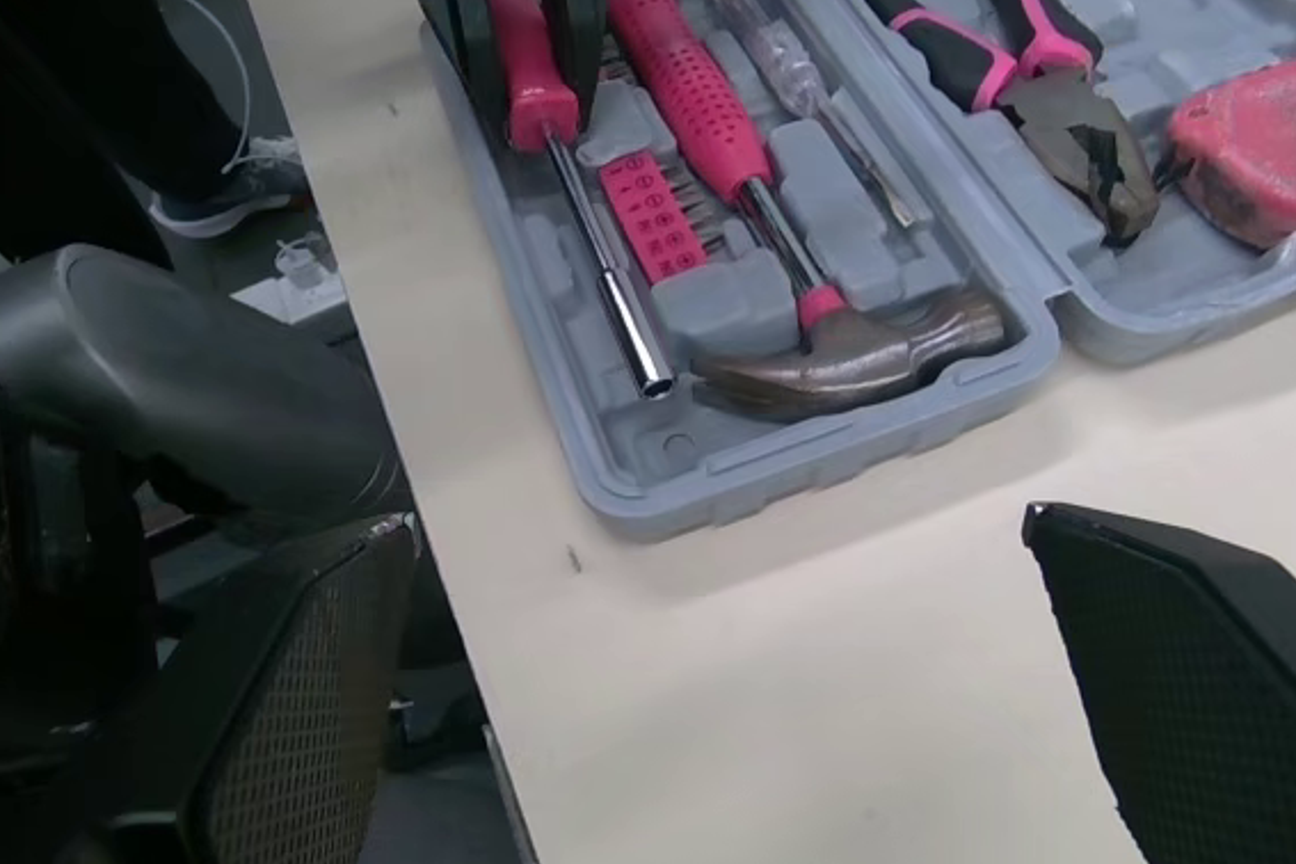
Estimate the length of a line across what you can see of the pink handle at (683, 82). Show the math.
Physical size: about 2.1 cm
Opposite edges: (656, 99), (715, 64)
Size in pixels = sqrt((715 - 656)^2 + (99 - 64)^2) = 69 px
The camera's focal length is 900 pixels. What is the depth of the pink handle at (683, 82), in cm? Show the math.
Depth = focal length * physical size / size in pixels = 900 * 2.1 / 69 = 27.4 cm
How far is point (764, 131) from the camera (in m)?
0.264
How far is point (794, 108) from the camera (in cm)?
26.3
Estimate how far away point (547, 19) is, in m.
0.243
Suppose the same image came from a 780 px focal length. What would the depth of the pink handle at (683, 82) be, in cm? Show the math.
Depth = focal length * physical size / size in pixels = 780 * 2.1 / 69 = 23.7 cm
